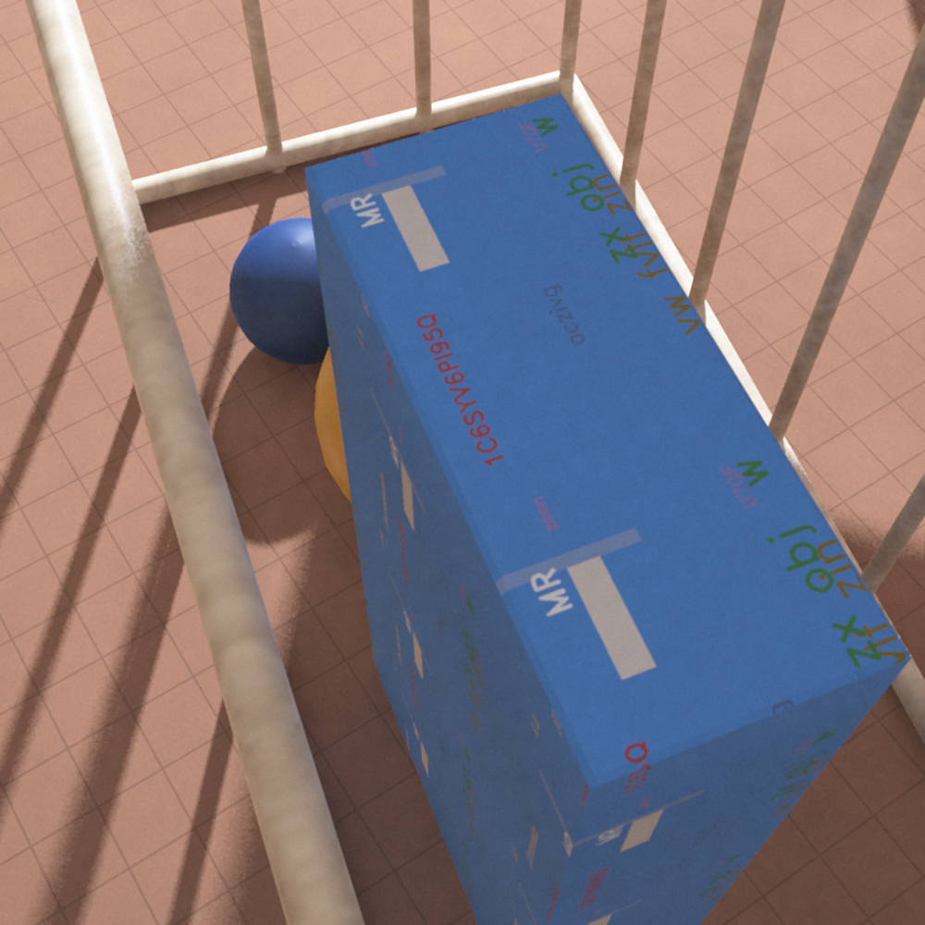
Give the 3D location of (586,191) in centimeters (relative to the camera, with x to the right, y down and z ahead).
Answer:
(1.6, -3.5, 16.8)

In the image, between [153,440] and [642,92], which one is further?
[642,92]

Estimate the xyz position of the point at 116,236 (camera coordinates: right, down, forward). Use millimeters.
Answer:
(-47, -30, 175)

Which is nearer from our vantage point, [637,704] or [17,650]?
[637,704]

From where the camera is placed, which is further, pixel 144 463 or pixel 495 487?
pixel 144 463

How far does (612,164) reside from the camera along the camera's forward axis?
0.395 meters

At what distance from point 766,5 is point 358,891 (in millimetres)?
215

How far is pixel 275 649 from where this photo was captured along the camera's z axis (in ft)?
0.481

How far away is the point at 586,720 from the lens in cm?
13.2

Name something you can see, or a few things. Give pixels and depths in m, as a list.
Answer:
- ball (281, 293): 0.336 m

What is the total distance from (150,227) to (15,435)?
3.12 inches

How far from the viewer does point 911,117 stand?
0.244m

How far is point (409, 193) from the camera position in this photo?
0.168 m

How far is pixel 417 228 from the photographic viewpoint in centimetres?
16.5

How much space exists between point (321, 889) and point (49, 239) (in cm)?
30.2

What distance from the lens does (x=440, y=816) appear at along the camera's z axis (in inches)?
11.31

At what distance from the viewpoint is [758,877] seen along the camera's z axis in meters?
0.295

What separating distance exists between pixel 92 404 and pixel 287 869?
0.249 m
